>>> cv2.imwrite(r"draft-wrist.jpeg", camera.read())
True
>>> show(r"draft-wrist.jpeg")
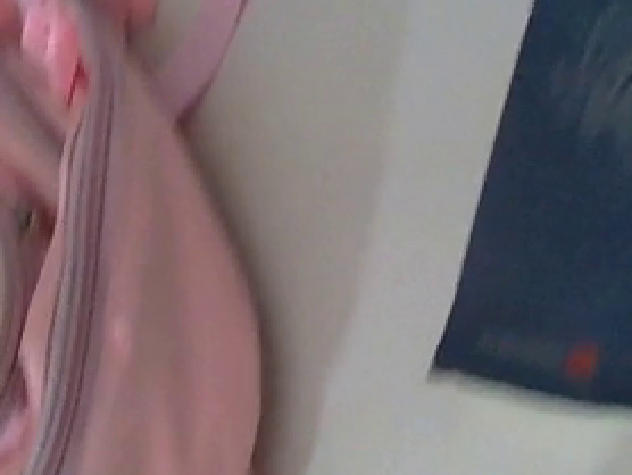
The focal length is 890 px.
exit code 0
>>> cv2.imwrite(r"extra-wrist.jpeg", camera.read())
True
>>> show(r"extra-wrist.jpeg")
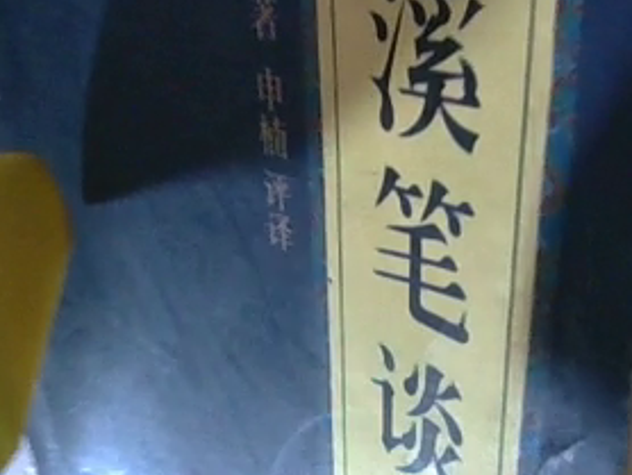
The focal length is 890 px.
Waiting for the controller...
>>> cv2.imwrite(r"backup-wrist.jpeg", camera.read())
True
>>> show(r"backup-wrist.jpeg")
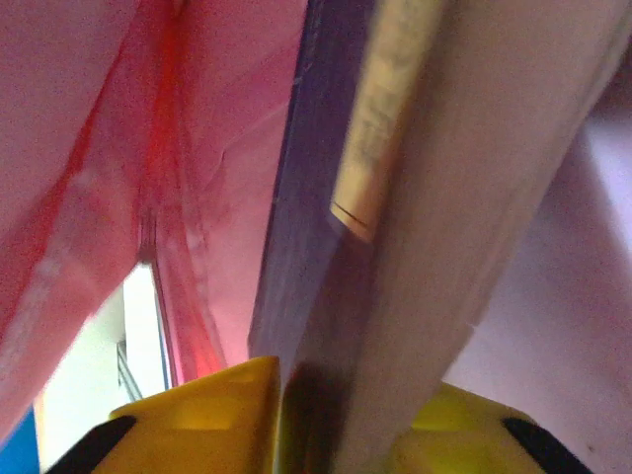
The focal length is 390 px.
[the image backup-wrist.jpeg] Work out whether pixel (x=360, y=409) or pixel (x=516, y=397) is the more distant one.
pixel (x=516, y=397)
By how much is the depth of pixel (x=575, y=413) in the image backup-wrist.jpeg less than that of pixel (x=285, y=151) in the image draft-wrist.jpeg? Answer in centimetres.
22.2 centimetres
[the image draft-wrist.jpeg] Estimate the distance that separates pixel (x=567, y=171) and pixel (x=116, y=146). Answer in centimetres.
~15.2 centimetres
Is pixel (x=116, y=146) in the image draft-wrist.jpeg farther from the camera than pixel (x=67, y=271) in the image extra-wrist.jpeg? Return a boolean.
true
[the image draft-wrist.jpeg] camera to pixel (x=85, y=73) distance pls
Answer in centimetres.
~35.2 centimetres
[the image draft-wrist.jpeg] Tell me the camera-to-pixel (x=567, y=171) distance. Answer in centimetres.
~23.2 centimetres
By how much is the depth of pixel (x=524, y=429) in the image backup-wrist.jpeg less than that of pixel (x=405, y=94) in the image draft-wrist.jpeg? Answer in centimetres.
23.2 centimetres
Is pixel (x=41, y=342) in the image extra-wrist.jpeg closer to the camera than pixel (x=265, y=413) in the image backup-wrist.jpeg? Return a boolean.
false
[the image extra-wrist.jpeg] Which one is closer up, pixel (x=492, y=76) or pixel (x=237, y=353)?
pixel (x=492, y=76)
